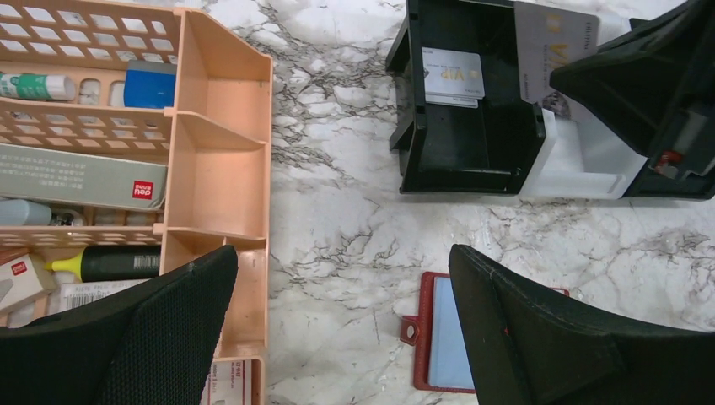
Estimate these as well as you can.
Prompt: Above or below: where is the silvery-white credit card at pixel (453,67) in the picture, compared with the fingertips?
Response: The silvery-white credit card at pixel (453,67) appears above the fingertips in the picture.

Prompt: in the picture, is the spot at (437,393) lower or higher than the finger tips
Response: In the picture, the spot at (437,393) appears lower than the finger tips.

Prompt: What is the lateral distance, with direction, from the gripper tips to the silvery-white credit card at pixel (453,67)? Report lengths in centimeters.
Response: Centering the tool tip on the silvery-white credit card at pixel (453,67) calls for a sideways translation of 11.0 cm to the right.

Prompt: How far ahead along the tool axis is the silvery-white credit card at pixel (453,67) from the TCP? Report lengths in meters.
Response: Along where the gripper points, the separation between its tips and the silvery-white credit card at pixel (453,67) is 0.288 m.

